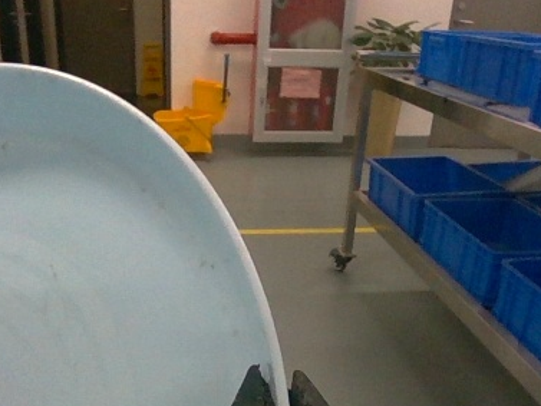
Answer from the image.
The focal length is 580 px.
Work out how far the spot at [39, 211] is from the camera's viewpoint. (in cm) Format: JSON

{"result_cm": 13.6}

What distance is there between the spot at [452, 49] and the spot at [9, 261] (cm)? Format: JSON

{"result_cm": 215.0}

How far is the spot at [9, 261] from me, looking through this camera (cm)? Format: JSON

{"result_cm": 13.4}

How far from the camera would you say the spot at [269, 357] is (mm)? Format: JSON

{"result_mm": 92}

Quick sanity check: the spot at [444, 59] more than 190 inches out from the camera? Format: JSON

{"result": false}

